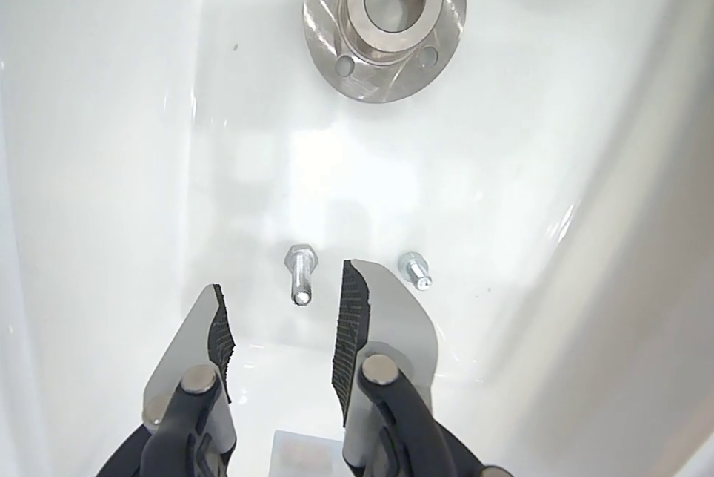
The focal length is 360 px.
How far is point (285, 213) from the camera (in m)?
0.158
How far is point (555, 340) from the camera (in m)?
0.183
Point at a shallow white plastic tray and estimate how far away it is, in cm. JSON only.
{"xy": [595, 184], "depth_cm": 14.9}
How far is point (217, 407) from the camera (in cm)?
8.4
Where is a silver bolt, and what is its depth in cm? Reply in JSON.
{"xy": [302, 260], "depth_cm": 16.2}
